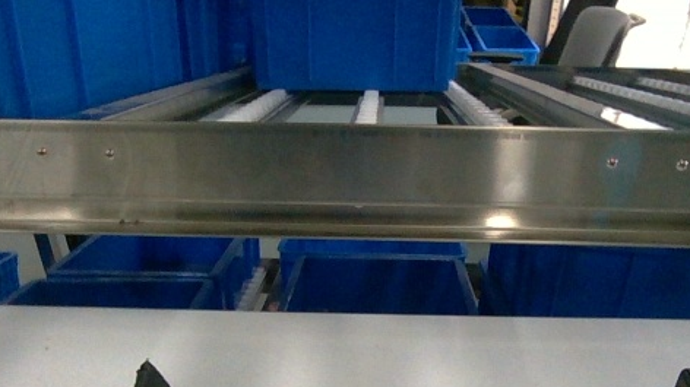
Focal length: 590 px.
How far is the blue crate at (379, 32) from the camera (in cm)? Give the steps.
Real size ≈ 31.5 cm
Edges: (252, 31), (454, 33)
Size in the image = √((454 − 252)² + (33 − 31)²) = 202 px
Distance = focal length × real size / size in the image = 590 × 31.5 / 202 = 92.0 cm
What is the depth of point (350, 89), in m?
0.95
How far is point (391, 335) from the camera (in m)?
0.54
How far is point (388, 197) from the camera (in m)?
0.50
